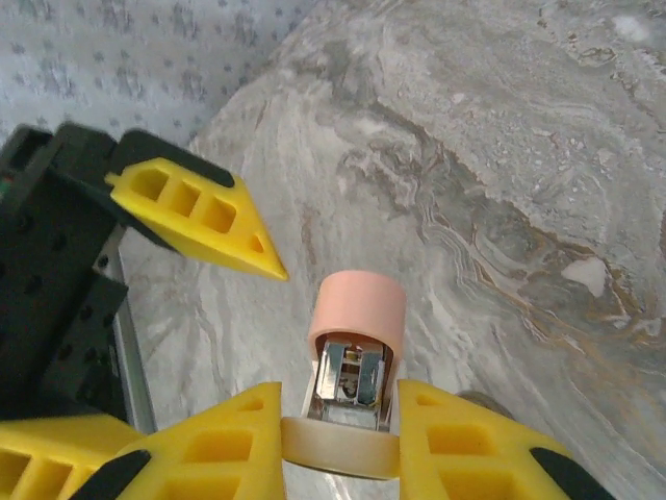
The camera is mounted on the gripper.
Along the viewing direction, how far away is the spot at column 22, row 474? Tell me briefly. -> I'd estimate 10.9 cm.
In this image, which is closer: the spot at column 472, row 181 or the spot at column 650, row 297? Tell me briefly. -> The nearer one is the spot at column 650, row 297.
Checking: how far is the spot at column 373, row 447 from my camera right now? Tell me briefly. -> It's about 6.6 cm away.
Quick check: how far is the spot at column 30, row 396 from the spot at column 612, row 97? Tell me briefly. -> I get 33.4 cm.
